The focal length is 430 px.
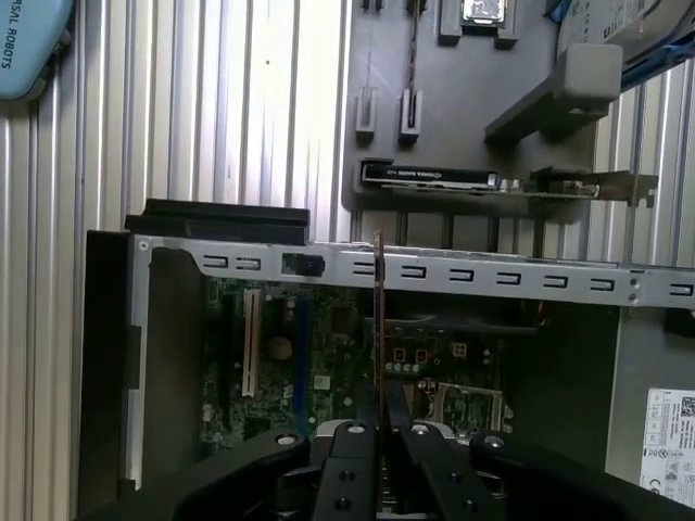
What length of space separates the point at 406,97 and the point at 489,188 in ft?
0.342

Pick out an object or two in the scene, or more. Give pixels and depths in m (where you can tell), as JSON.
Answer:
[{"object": "motherboard", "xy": [270, 380], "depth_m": 0.359}, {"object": "ram", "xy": [378, 310]}, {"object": "parts stand", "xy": [456, 114], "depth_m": 0.355}, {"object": "case", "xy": [489, 278], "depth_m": 0.197}]

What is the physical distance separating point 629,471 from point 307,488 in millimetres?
200

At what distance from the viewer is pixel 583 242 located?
0.368 meters

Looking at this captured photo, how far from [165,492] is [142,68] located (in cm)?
37.1

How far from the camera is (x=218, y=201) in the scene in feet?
1.192

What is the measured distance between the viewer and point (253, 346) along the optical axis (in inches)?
13.64

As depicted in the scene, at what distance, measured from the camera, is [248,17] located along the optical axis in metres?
0.357

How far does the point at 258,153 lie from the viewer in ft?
1.187

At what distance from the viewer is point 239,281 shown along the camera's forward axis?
0.355m

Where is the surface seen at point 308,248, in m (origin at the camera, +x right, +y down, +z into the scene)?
(-0.018, -0.008, 0.197)

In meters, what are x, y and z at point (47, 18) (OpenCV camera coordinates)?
(-0.231, -0.189, 0.326)

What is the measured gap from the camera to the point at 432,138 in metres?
0.356

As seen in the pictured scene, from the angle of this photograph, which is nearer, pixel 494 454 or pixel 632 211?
pixel 494 454

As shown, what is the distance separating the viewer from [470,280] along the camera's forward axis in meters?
0.198

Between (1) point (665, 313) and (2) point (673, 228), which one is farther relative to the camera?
(2) point (673, 228)

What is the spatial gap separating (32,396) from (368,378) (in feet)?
0.961

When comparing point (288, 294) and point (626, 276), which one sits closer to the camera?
point (626, 276)
